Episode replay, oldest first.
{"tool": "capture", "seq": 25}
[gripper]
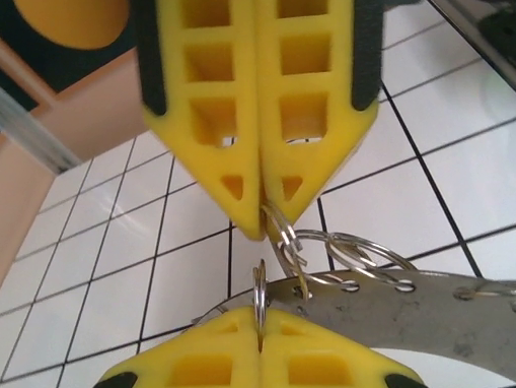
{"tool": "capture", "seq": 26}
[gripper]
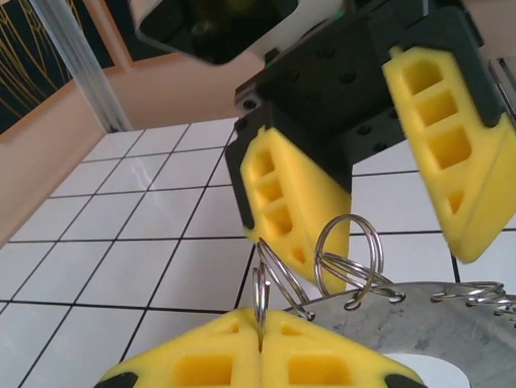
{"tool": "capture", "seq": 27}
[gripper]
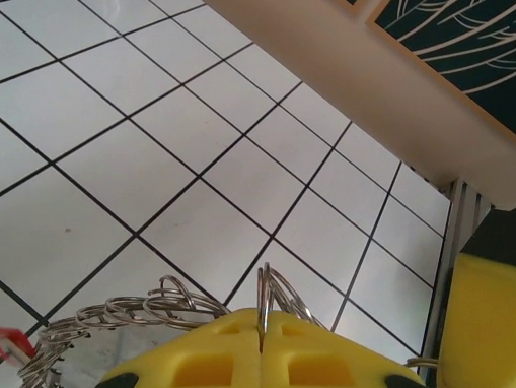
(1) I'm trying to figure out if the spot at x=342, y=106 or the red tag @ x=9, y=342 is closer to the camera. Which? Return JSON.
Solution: {"result": "red tag @ x=9, y=342"}
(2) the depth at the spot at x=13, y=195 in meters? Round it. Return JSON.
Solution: {"result_m": 0.32}
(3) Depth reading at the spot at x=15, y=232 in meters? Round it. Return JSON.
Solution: {"result_m": 0.31}
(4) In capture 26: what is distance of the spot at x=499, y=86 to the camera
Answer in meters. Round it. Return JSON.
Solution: {"result_m": 0.56}
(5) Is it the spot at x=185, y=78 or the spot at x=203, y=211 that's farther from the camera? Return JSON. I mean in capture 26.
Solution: {"result": "spot at x=185, y=78"}
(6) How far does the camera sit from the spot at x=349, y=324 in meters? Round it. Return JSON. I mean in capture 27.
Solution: {"result_m": 0.40}
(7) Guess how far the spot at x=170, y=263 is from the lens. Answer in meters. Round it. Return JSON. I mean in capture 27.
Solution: {"result_m": 0.35}
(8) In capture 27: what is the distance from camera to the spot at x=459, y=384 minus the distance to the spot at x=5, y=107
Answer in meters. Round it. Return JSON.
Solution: {"result_m": -0.27}
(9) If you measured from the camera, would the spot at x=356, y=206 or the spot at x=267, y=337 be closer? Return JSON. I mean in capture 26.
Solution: {"result": "spot at x=267, y=337"}
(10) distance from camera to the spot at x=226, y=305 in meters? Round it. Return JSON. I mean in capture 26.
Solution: {"result_m": 0.40}
